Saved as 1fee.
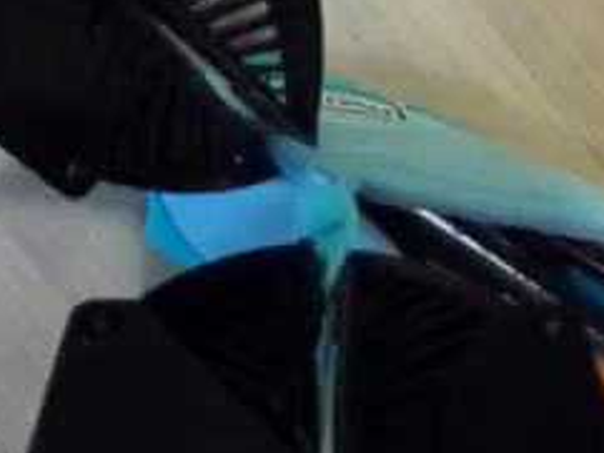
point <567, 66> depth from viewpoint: 35 centimetres
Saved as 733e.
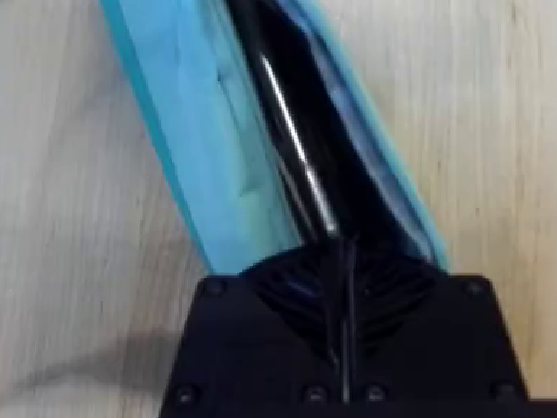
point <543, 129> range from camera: 29 centimetres
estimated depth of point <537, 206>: 28 centimetres
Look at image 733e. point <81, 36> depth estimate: 27 centimetres
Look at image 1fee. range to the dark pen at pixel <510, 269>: 28 centimetres
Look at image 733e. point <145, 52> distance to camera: 23 centimetres
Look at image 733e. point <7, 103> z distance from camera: 26 centimetres
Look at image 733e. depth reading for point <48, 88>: 27 centimetres
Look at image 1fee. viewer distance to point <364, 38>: 33 centimetres
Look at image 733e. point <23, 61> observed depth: 27 centimetres
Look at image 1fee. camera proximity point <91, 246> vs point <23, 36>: point <23, 36>
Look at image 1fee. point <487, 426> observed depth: 15 centimetres
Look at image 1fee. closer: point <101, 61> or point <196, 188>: point <101, 61>
